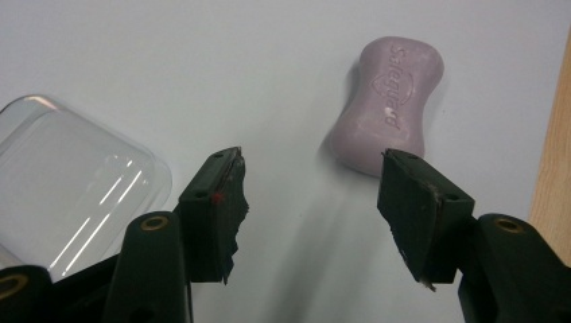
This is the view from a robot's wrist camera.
Of point (68, 182) and point (243, 265), the camera is closer to point (243, 265).
As for point (194, 85) and the soap at (388, 101), the farther away is point (194, 85).
The z-distance from the camera to point (63, 242) is 17.9 centimetres.
